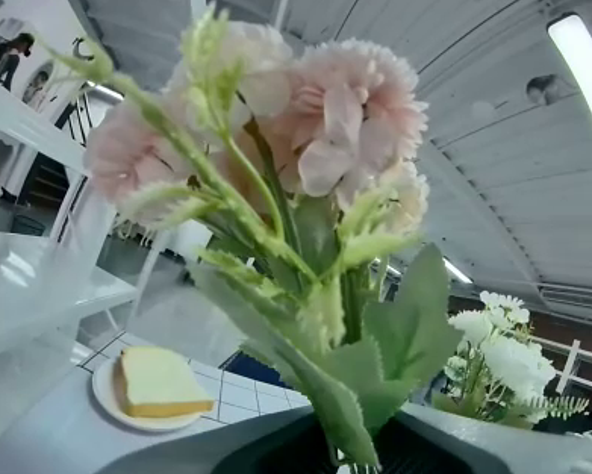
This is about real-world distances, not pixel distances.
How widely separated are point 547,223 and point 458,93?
1852 millimetres

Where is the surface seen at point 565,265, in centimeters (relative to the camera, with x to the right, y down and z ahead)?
(366.6, 15.3, 180.0)

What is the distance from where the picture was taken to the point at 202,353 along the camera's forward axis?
282.4cm

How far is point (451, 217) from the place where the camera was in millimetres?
2856

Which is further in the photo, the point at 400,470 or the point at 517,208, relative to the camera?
the point at 517,208

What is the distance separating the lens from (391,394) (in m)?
0.068

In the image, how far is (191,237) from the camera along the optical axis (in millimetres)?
4318

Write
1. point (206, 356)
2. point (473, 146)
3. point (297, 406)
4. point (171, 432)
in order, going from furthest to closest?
point (206, 356), point (473, 146), point (297, 406), point (171, 432)

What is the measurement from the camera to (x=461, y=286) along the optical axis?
3326 millimetres

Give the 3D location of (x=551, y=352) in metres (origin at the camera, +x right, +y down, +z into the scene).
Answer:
(4.108, 1.677, 1.902)

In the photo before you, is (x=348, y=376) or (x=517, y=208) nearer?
(x=348, y=376)

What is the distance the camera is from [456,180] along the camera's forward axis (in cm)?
217.8

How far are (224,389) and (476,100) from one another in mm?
2317

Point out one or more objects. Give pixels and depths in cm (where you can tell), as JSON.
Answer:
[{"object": "white plate", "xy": [121, 400]}, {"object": "gridded counter", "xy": [250, 397], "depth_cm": 36.2}, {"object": "yellow slab", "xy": [161, 382], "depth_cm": 26.6}]

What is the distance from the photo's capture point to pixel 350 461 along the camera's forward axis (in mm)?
68

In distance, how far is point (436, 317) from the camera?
77 mm

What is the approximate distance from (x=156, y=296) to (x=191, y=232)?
1.304m

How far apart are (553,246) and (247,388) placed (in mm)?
3644
